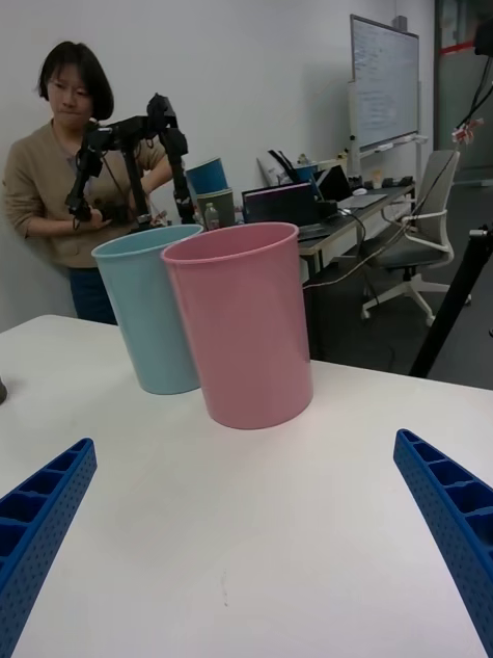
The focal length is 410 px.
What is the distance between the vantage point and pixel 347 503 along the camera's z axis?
0.37 meters

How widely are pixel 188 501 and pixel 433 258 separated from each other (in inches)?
82.18

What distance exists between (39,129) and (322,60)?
2358 mm

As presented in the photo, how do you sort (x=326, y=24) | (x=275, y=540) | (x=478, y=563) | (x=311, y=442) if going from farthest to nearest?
1. (x=326, y=24)
2. (x=311, y=442)
3. (x=275, y=540)
4. (x=478, y=563)

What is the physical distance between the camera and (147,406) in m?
0.58

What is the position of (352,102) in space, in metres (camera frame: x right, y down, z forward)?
(0.788, -1.686, 3.024)

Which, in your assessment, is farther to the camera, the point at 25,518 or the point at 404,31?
the point at 404,31

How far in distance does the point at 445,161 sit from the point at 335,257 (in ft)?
4.33

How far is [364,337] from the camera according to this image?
228.1 cm

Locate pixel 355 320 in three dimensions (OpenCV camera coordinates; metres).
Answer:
(0.664, -0.051, 2.497)

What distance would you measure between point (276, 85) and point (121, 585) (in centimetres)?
285.1

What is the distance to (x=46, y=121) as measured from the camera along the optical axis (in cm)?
155.4

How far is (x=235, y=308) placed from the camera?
432 millimetres

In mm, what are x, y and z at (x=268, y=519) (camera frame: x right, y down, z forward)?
(20, 174, 373)

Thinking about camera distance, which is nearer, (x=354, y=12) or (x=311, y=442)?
(x=311, y=442)

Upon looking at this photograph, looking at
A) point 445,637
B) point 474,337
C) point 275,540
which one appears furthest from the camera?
point 474,337

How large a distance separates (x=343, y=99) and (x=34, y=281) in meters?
2.77

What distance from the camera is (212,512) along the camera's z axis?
1.285 ft

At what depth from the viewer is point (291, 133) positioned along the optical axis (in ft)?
8.90

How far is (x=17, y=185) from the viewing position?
1398mm

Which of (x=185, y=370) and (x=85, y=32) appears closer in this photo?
(x=185, y=370)

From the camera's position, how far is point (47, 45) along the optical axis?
5.015 ft

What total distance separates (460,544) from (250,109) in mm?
2639
